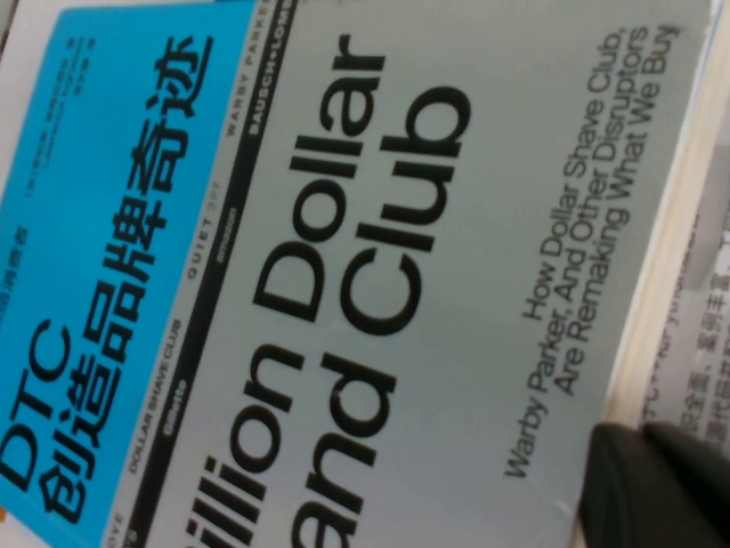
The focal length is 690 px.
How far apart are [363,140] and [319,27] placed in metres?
0.034

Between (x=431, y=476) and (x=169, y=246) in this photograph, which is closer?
(x=431, y=476)

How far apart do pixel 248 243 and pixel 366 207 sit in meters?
0.035

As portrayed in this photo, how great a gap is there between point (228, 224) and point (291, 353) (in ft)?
0.130

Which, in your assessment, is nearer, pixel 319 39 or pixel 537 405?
pixel 537 405

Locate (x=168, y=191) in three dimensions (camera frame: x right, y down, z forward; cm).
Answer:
(-5.3, -2.7, 18.9)

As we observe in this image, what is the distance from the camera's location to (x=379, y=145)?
15.1 cm

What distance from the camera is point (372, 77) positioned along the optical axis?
0.156 m

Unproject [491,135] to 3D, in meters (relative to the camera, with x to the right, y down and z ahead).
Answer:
(0.025, -0.030, 0.137)

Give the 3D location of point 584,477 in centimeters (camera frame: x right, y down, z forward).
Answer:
(3.8, 3.2, 12.0)

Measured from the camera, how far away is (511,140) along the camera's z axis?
134 mm

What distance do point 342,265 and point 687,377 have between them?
0.074 m

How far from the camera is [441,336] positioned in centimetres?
13.6

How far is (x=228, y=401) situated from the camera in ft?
0.539

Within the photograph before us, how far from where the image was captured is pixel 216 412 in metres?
0.166

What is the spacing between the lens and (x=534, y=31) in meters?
0.136

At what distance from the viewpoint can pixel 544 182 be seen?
0.424 ft

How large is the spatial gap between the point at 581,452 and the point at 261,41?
4.93 inches

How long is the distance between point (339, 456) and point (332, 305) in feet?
0.105

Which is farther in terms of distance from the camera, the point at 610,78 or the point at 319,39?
the point at 319,39

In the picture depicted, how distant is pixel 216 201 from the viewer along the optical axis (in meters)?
0.177
